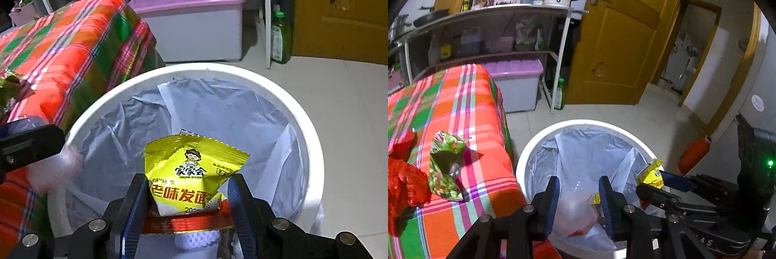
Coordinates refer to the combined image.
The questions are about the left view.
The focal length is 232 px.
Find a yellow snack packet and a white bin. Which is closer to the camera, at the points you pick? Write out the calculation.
Yellow snack packet: at (192, 177), depth ≈ 10.8 cm
White bin: at (309, 130), depth ≈ 17.2 cm
Depths: 10.8 < 17.2
Closer to the camera: yellow snack packet
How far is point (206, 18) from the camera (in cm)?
87.3
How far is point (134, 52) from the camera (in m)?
0.42
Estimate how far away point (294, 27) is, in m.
0.88
